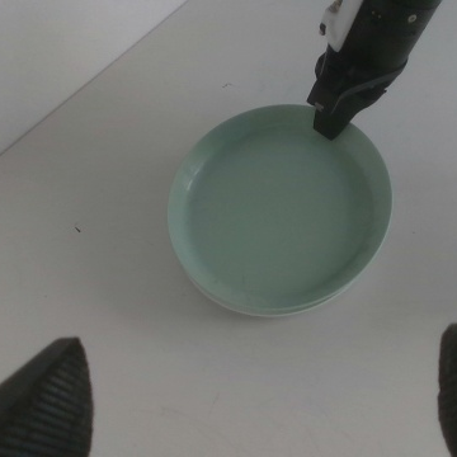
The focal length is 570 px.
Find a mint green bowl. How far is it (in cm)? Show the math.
Pixel: (279, 202)
Opposite edges: (179, 259), (381, 158)
Size in pixels = √((381 − 179)² + (259 − 158)²) = 226 px
Real size ≈ 19.8 cm
Depth = focal length × real size ÷ size in pixels = 570 × 19.8 ÷ 226 = 49.9 cm
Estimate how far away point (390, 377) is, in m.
0.461
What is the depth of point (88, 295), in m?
0.543
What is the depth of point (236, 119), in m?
0.547
